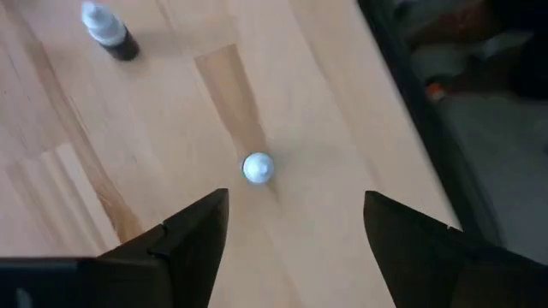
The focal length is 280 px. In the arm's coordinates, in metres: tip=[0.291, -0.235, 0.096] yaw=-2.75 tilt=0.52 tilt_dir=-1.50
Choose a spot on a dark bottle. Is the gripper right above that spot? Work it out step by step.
Dark bottle: at (110, 33)
Spot straight below the gripper: (268, 201)
Error right in the image ≈ -0.094 m
Error up in the image ≈ 0.091 m
Image right, in the arm's axes = (cos(yaw), sin(yaw)) = (cos(-2.75), sin(-2.75)) = (-0.924, -0.382)
Image up, in the arm's axes = (-sin(yaw), cos(yaw)) = (0.382, -0.924)
Move = error right * image right + error up * image up = -0.094 * (-0.924, -0.382) + 0.091 * (0.382, -0.924) = (0.122, -0.048) m
New position = tip + move = (0.291, -0.235) + (0.122, -0.048) = (0.413, -0.283) m
Distance to move = sqrt(0.122^2 + (-0.048)^2) = 0.131 m
Lined up (within 0.02 m)? 0.131 >= 0.02, so no
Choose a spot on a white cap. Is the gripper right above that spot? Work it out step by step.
White cap: at (258, 168)
Spot straight below the gripper: (268, 201)
Error right in the image ≈ -0.013 m
Error up in the image ≈ 0.019 m
Image right, in the arm's axes = (cos(yaw), sin(yaw)) = (cos(-2.75), sin(-2.75)) = (-0.924, -0.382)
Image up, in the arm's axes = (-sin(yaw), cos(yaw)) = (0.382, -0.924)
Move = error right * image right + error up * image up = -0.013 * (-0.924, -0.382) + 0.019 * (0.382, -0.924) = (0.019, -0.013) m
New position = tip + move = (0.291, -0.235) + (0.019, -0.013) = (0.310, -0.248) m
Distance to move = sqrt(0.019^2 + (-0.013)^2) = 0.023 m
Lined up (within 0.02 m)? 0.023 >= 0.02, so no
